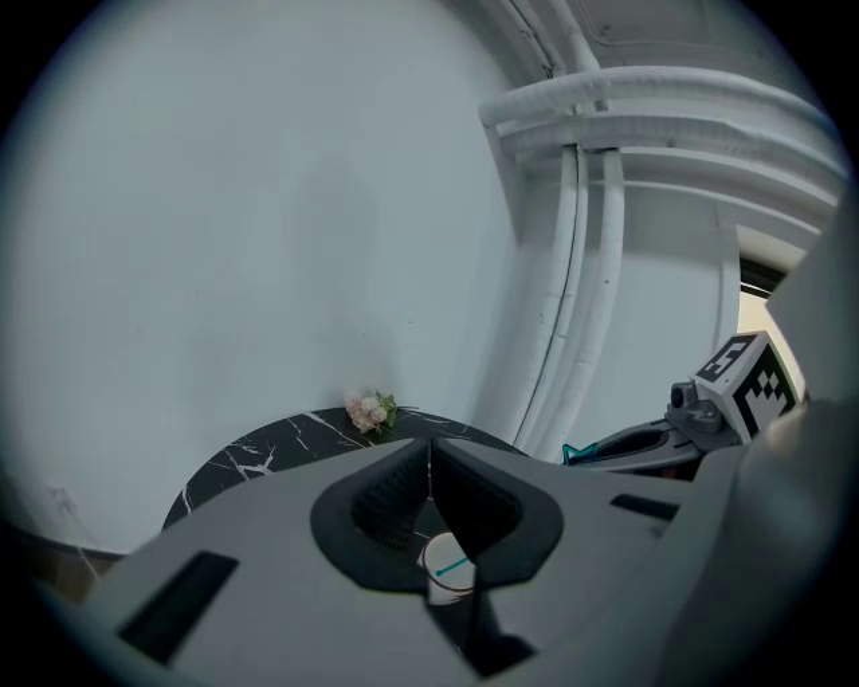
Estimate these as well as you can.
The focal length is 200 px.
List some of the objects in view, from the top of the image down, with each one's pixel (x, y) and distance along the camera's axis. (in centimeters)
white pipe: [563, 238], 72.0 cm
pink flower bouquet: [372, 412], 52.2 cm

